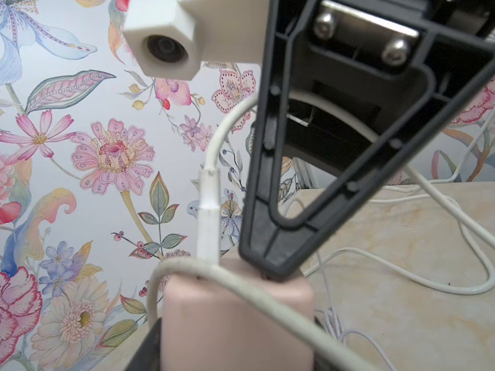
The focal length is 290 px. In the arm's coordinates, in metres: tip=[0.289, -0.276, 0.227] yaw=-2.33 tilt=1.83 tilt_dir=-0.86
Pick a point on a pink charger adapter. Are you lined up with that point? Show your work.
Pink charger adapter: at (235, 366)
Going straight down, the gripper lands: below the picture
Error right in the picture ≈ 0.003 m
Error up in the picture ≈ -0.022 m (measured parallel to the ground, though from here the point appears above the landing spot)
Picture right, in the arm's axes = (cos(yaw), sin(yaw)) = (cos(-2.33), sin(-2.33)) = (-0.688, -0.725)
Picture up, in the arm's axes = (-sin(yaw), cos(yaw)) = (0.725, -0.688)
Move = error right · picture right + error up · picture up = 0.003 · (-0.688, -0.725) + (-0.022) · (0.725, -0.688) = (-0.018, 0.013) m
Target = tip + move = (0.289, -0.276) + (-0.018, 0.013) = (0.271, -0.263) m
Distance to move = √((-0.018)² + 0.013²) = 0.022 m
Lined up (within 0.02 m)? 0.022 ≥ 0.02, so no
